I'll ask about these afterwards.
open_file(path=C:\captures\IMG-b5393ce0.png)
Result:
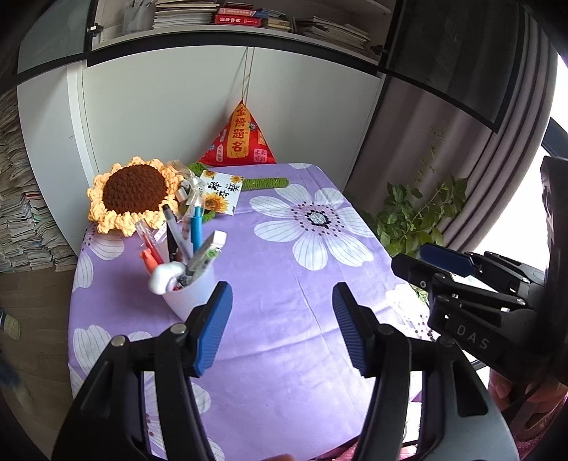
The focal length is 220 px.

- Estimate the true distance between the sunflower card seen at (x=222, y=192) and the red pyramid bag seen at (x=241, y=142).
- 8.6 inches.
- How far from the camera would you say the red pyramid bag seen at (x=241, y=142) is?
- 21.4 inches.
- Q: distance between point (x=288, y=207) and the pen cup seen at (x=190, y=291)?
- 11.5 inches.
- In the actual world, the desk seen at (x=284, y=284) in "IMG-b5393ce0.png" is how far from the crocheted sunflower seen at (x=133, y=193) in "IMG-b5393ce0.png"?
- 11.5 inches.
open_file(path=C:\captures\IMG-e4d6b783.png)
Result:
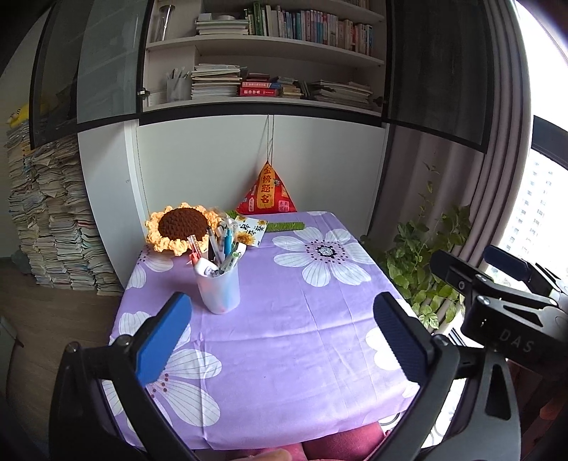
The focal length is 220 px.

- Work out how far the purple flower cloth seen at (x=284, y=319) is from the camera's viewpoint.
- 14.2 inches.
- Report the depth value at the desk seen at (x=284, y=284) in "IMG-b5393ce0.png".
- 12.7 inches.
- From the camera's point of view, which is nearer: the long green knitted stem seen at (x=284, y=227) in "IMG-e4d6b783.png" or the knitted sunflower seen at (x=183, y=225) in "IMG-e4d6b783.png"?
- The knitted sunflower.
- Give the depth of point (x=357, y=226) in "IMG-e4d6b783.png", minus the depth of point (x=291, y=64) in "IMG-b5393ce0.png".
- 22.2 inches.
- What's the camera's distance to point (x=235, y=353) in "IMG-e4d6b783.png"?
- 11.6 inches.
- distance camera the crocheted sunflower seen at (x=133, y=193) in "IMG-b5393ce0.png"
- 11.8 inches.
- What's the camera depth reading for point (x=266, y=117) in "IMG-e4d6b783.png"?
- 28.2 inches.
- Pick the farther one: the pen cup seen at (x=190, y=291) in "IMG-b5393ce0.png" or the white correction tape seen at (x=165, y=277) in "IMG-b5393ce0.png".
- The pen cup.
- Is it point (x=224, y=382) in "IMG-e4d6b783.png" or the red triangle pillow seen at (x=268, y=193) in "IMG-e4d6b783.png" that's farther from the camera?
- The red triangle pillow seen at (x=268, y=193) in "IMG-e4d6b783.png".
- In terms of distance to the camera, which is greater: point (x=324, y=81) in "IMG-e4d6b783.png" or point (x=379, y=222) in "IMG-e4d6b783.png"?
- Point (x=379, y=222) in "IMG-e4d6b783.png".
